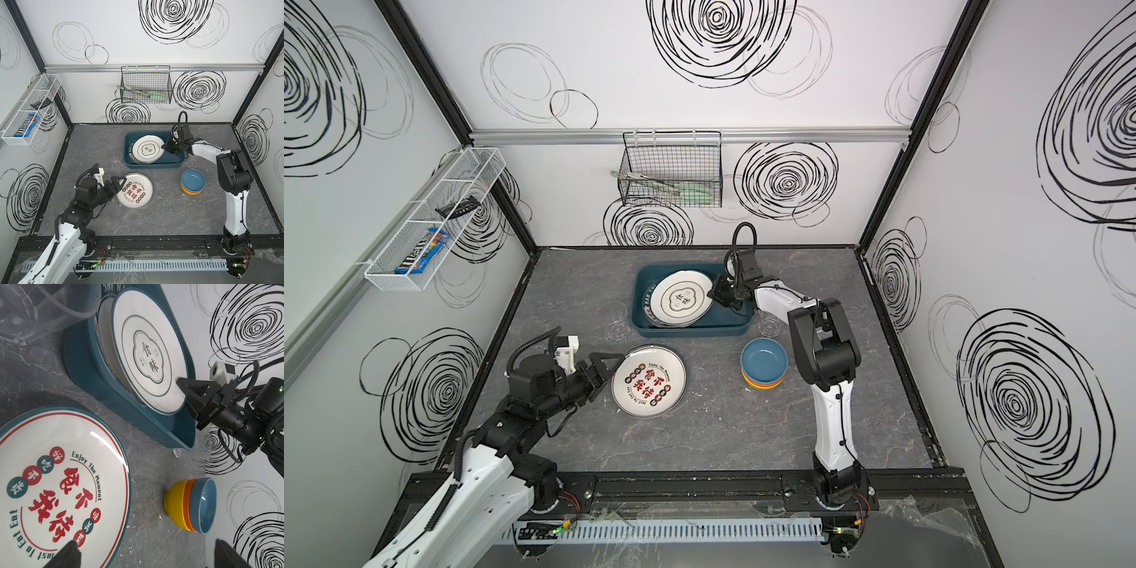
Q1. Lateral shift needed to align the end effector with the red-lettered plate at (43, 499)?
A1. From here, 107 mm left.

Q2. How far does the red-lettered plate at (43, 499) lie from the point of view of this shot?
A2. Roughly 185 mm from the viewpoint.

